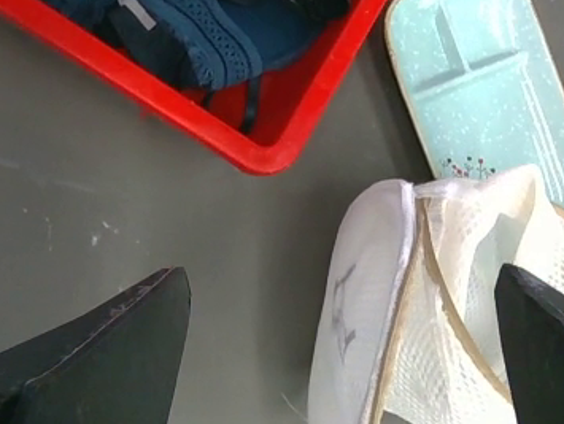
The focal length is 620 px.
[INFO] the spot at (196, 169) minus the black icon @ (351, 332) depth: 4.1 inches
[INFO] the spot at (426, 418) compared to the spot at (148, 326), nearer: the spot at (148, 326)
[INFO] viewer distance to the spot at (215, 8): 12.0 inches
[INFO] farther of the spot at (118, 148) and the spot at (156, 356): the spot at (118, 148)
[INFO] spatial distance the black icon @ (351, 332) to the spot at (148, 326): 6.7 inches
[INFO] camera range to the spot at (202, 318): 15.0 inches
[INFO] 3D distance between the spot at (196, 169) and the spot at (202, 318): 3.6 inches
